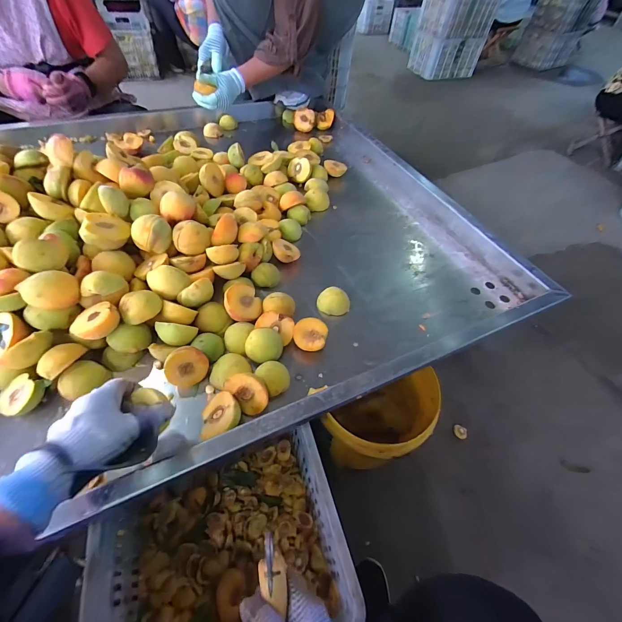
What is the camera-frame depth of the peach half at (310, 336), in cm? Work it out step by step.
Edges: (292, 333), (328, 333)
Actual size parallel to the image plane ~ 6.0 cm
Size in the image = 328 - 292 = 36 px
Focal length ~ 310 px
Distance = focal length * actual size / size in the image = 310 * 6.0 / 36 = 51.7 cm
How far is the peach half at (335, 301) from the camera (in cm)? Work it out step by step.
Edges: (316, 302), (350, 302)
Actual size parallel to the image plane ~ 6.5 cm
Size in the image = 350 - 316 = 34 px
Distance = focal length * actual size / size in the image = 310 * 6.5 / 34 = 59.3 cm
